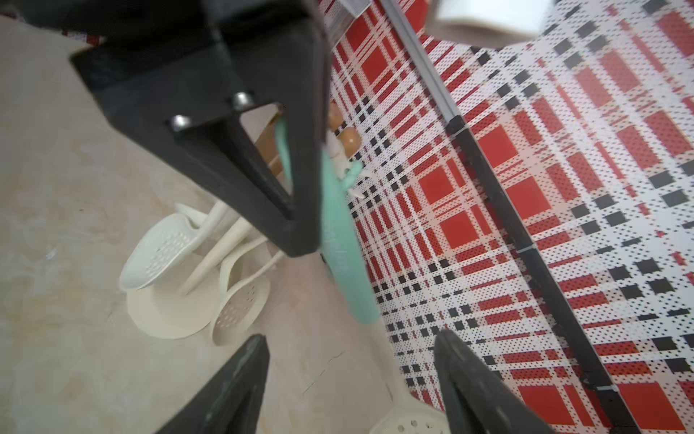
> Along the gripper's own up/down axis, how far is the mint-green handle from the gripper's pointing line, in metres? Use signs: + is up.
+0.021
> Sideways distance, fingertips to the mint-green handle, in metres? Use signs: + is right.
-0.005
